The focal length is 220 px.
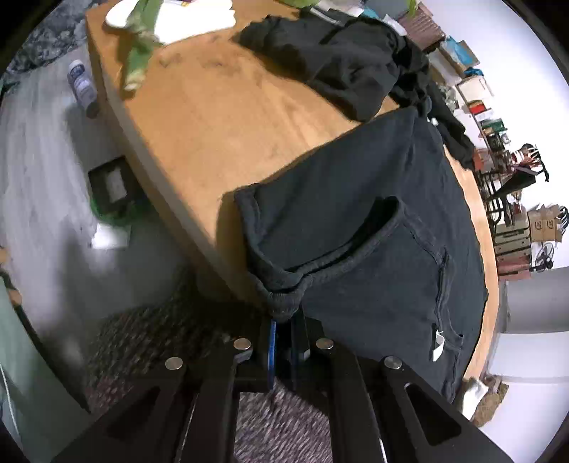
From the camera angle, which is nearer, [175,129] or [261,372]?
[261,372]

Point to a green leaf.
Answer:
[137, 60]

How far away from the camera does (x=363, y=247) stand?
0.132 m

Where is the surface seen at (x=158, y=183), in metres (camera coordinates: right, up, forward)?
(-0.069, 0.032, 0.105)

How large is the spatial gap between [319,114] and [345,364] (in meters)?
0.175

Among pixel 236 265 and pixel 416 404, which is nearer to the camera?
pixel 416 404

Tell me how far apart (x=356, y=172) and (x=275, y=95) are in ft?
0.283

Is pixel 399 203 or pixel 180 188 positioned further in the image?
pixel 399 203

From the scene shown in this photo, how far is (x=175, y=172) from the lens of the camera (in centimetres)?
10.2

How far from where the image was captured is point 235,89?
0.129 m

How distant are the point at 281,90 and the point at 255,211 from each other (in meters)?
0.112

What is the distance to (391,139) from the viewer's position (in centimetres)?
17.7

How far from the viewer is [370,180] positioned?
0.493ft

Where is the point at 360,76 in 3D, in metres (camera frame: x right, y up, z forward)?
(0.077, 0.161, 0.160)

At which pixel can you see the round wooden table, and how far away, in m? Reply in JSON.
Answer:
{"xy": [221, 118], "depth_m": 0.120}

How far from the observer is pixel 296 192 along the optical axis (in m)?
0.124

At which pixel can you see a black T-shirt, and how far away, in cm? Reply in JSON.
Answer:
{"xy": [373, 221], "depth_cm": 14.5}

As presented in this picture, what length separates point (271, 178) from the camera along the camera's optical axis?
12.4 cm

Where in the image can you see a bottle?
(82,87)

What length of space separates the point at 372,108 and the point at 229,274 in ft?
0.647

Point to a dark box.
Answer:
(112,185)

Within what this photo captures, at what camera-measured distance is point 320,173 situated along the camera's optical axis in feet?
0.432
